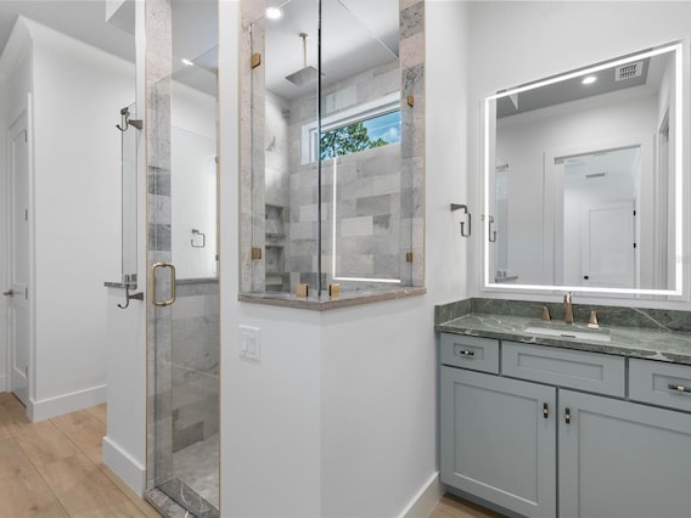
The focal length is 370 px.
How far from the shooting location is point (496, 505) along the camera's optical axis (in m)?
1.84

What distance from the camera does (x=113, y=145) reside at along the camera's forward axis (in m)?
3.29

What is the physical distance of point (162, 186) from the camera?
6.43 ft

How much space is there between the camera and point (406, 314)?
5.63 ft

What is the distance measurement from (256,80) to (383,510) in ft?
6.10

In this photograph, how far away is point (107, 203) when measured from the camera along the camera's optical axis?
326 centimetres

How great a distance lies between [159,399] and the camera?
76.7 inches

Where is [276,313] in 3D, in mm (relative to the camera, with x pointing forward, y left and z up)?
(1315, 249, -195)

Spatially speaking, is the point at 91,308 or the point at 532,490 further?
the point at 91,308

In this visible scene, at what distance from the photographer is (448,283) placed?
2156 millimetres

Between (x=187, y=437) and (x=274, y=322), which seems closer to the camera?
(x=274, y=322)

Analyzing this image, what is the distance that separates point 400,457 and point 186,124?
2.10m

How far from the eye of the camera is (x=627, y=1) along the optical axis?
1.96m

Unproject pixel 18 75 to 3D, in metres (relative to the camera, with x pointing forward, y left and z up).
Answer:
(3.14, 2.90, 1.63)

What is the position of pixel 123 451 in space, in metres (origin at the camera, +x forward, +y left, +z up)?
(2.05, 1.27, -1.11)

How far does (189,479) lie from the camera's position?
78.4 inches

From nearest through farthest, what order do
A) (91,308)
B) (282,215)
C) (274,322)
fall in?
1. (274,322)
2. (282,215)
3. (91,308)

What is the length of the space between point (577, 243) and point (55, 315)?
3.83 metres

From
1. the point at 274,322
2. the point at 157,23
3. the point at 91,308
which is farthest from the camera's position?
the point at 91,308

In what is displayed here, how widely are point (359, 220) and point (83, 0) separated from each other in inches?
102

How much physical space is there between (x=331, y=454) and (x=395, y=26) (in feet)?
7.30

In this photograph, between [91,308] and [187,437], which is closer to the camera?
[187,437]

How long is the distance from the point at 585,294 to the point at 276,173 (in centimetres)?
180
